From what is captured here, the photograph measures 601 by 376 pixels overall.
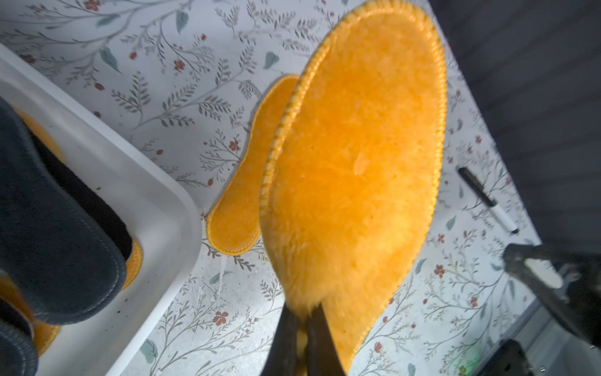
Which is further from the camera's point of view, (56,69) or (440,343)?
(440,343)

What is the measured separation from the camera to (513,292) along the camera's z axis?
14.01 inches

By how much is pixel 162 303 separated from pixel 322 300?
131 millimetres

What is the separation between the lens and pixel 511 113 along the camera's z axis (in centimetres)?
39.9

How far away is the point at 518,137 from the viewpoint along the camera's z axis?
1.312 ft

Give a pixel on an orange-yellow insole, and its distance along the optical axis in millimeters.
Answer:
(354, 163), 87 millimeters

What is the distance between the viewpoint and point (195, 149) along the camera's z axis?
246 millimetres

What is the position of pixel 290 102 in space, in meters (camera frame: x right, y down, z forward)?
(-0.003, -0.027, 0.072)

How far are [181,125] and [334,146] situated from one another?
229mm

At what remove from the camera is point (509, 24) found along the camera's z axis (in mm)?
368

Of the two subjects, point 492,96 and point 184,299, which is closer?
point 184,299

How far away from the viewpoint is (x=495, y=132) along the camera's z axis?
0.43 m

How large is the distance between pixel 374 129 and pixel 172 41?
0.964 ft

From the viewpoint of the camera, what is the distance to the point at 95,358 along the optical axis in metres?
0.17

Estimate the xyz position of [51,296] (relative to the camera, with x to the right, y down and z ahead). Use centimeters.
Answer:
(-18.3, 7.5, 15.5)

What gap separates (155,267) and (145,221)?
4.5 centimetres

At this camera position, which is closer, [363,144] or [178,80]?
[363,144]

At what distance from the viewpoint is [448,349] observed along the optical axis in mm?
298
